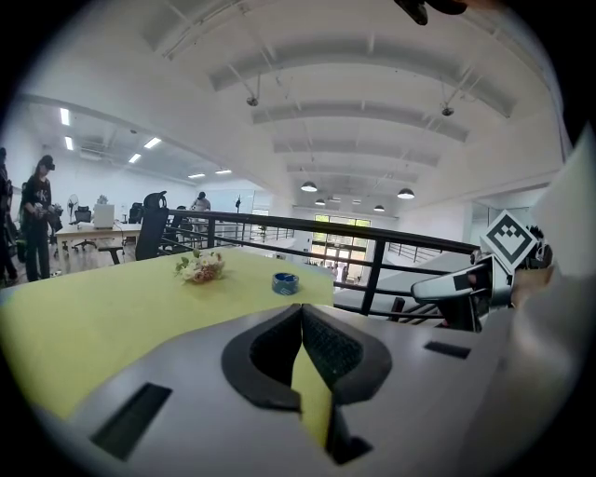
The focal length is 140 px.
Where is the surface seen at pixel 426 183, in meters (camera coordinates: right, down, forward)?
(4.892, -2.094, 4.130)

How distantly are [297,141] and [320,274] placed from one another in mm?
4630

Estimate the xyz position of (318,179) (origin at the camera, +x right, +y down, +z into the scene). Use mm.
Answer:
(827, -2520, 5820)

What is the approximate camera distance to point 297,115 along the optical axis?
2.806m

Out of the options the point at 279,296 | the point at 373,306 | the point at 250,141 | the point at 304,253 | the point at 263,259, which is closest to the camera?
the point at 279,296

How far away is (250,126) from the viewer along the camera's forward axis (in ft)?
10.099

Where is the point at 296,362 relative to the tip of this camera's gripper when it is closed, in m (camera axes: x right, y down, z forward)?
(-0.012, 0.157, 0.079)

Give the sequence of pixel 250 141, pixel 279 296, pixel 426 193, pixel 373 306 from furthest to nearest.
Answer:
pixel 426 193 → pixel 250 141 → pixel 373 306 → pixel 279 296

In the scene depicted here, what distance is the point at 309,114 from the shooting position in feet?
8.970

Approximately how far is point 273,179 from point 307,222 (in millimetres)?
4530

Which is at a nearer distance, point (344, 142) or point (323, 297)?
point (323, 297)

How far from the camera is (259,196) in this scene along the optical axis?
5.460 metres

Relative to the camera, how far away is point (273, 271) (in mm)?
620

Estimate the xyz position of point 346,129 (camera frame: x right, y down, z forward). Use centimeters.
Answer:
(129.9, -291.6, 316.7)

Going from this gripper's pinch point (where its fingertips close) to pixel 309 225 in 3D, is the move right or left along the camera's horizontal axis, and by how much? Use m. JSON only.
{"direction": "right", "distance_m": 0.060}

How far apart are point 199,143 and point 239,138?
3.919 feet

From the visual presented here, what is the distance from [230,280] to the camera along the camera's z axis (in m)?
0.457

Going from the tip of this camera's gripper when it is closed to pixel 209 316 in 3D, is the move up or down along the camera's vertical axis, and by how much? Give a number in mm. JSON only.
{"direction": "down", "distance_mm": 126}

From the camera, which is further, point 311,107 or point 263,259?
point 311,107

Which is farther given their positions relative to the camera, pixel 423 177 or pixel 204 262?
pixel 423 177

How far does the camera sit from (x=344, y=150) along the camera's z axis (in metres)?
3.874

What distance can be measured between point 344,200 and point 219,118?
558.3 cm

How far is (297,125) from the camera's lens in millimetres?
3272

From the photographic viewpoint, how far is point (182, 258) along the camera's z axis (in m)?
0.428

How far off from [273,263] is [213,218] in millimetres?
822

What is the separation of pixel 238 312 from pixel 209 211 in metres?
1.176

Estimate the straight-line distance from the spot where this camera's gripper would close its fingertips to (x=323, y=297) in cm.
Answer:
36.2
